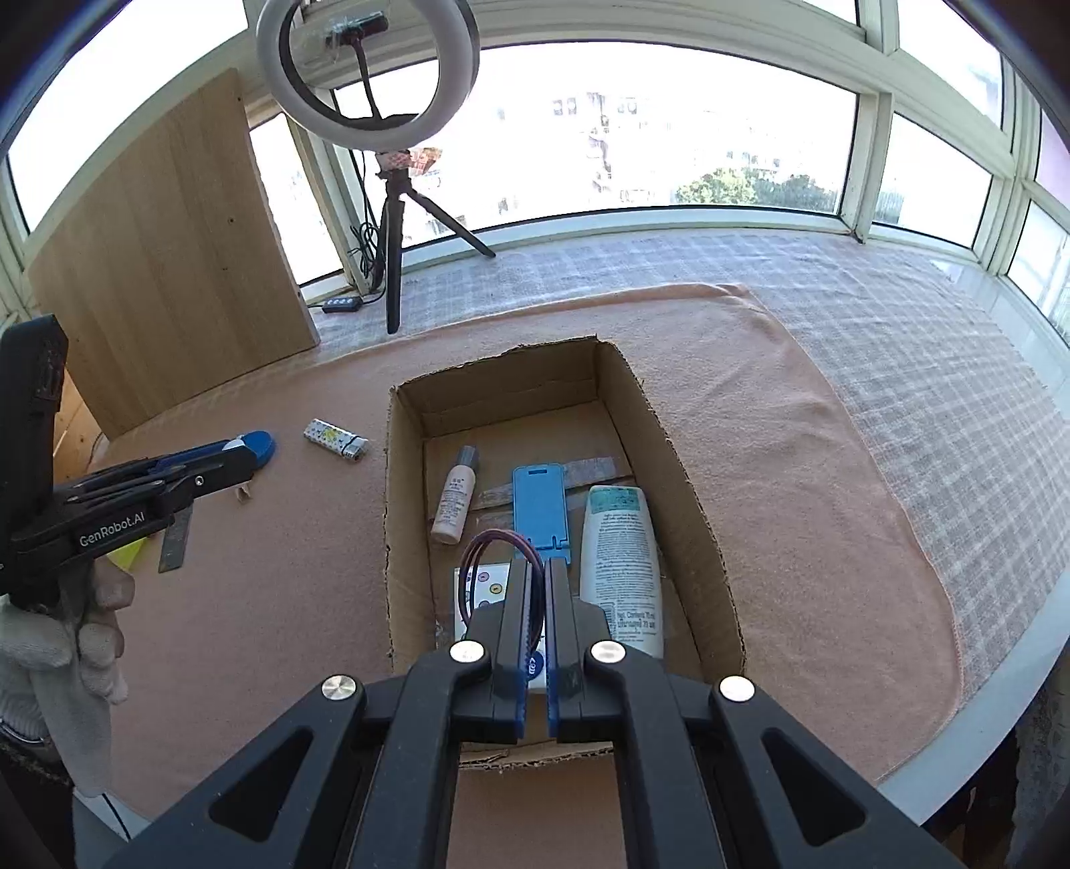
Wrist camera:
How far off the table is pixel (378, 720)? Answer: Approximately 0.188 m.
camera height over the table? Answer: Approximately 0.262 m.
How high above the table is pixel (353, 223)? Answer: Approximately 0.109 m.
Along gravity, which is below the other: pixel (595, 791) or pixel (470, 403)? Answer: Pixel (595, 791).
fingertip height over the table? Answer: Approximately 0.136 m.
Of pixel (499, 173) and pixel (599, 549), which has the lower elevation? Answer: Pixel (599, 549).
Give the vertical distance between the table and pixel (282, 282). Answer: Approximately 0.099 m.
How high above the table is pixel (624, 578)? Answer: Approximately 0.037 m.
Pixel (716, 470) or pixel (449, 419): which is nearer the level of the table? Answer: Pixel (716, 470).
